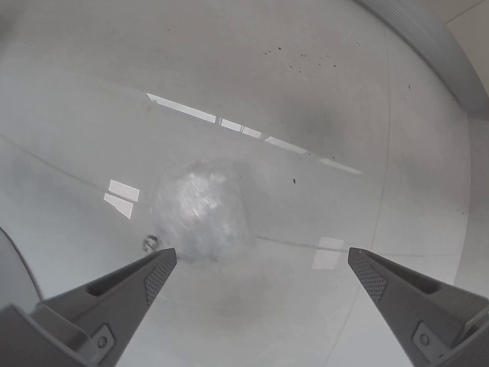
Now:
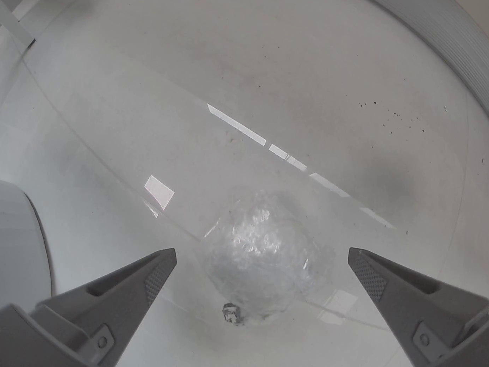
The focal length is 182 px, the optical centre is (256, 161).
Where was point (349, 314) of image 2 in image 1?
[300, 241]
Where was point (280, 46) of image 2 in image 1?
[183, 18]
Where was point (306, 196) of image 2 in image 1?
[226, 142]
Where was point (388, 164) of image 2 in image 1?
[301, 100]
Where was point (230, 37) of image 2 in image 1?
[137, 21]
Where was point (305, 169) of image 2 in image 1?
[220, 119]
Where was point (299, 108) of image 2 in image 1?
[206, 68]
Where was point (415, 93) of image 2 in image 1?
[324, 35]
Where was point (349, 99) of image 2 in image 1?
[253, 51]
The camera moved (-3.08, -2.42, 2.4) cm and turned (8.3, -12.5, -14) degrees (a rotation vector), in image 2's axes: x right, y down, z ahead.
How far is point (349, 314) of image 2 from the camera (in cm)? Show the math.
Match in image 1: (300, 241)
Lens distortion: too large to triangulate
Depth by eye ≈ 13.0 cm
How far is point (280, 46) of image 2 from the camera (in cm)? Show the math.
Match in image 1: (183, 18)
Lens distortion: too large to triangulate
Depth by eye ≈ 17.7 cm
